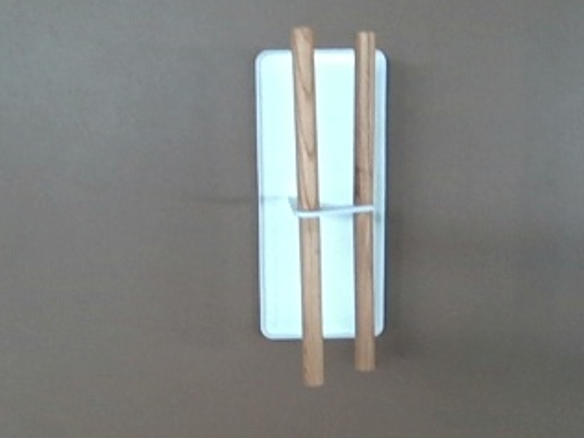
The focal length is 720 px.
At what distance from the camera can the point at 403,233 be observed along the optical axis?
24.36 inches

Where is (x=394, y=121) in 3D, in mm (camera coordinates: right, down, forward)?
(86, -81, 609)

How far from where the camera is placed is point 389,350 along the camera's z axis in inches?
24.76

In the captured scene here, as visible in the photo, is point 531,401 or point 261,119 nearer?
point 261,119

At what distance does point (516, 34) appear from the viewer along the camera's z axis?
602 mm

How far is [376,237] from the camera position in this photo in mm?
610

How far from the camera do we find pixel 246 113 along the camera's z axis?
0.606 m

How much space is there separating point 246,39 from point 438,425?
1.236 feet

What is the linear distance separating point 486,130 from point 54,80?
0.363 m

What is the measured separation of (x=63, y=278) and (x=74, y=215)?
0.183 feet

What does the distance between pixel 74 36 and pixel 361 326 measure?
0.331 metres

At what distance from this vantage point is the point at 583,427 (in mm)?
638

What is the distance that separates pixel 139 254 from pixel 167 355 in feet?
0.306

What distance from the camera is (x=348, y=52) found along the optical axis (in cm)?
59.3

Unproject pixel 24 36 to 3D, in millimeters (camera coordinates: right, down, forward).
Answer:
(-219, -149, 597)

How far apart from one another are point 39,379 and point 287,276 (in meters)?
0.241

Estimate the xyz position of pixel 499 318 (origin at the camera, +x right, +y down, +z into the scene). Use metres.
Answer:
(0.184, 0.089, 0.627)

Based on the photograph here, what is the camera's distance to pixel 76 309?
0.621 meters

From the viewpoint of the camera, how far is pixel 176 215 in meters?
0.614
